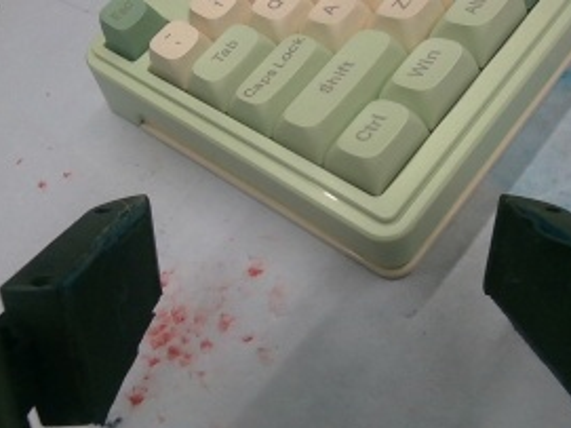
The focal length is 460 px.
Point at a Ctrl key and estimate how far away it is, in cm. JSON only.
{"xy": [382, 140], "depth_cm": 11.1}
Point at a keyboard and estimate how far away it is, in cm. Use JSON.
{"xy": [350, 104], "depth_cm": 12.0}
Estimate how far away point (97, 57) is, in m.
0.165
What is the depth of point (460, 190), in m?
0.123
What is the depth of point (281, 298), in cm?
13.3
